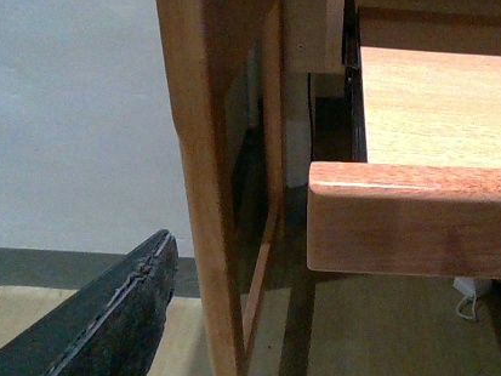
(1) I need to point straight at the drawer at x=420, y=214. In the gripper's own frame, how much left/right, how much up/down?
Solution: Right 0.029 metres and down 0.049 metres.
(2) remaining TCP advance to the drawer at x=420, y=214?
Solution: Around 0.077 metres.
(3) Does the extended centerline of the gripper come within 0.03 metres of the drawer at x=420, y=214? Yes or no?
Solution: No.
